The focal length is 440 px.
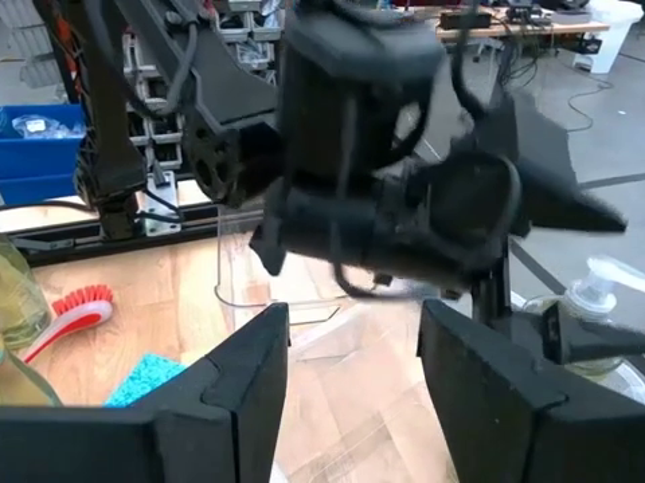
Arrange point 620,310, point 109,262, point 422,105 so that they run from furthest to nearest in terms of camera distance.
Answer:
point 620,310, point 109,262, point 422,105

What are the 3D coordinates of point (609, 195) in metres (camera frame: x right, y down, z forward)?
(1.636, -0.265, 2.501)

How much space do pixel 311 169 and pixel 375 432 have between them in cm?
31.0

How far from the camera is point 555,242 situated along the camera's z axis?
6.946 feet

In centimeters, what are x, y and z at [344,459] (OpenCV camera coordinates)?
(2.0, 20.3, 40.0)

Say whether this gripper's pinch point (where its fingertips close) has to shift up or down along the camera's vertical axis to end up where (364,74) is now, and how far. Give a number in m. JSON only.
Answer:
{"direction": "up", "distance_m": 0.088}

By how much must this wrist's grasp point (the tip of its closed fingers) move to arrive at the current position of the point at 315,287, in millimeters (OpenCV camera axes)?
(-17, 44, 476)

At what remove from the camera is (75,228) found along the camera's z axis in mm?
631

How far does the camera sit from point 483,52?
165.44 inches

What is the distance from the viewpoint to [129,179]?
1.862 ft

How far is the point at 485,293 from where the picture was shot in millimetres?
233

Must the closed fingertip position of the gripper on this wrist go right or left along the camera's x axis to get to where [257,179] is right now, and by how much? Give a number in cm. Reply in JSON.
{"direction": "left", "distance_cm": 4.4}

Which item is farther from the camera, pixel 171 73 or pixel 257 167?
pixel 171 73

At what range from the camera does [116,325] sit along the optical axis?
20.43 inches

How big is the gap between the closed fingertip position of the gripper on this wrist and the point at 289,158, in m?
0.129

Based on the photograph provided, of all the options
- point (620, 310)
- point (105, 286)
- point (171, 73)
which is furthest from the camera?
point (620, 310)

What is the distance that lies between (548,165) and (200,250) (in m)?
0.521

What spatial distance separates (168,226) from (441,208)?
52.0 centimetres

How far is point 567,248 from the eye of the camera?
2.077 m

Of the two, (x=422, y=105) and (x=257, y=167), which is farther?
(x=257, y=167)

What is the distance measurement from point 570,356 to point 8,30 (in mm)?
2941

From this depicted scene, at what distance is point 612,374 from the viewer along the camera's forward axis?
30.9cm

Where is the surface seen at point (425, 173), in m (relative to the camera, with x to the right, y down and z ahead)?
(0.054, -0.036, 0.229)

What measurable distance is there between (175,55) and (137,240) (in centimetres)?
41.2

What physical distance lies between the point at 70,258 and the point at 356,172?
54.8cm

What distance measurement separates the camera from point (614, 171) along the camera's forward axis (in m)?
2.734

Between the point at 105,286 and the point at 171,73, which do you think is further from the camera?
the point at 105,286
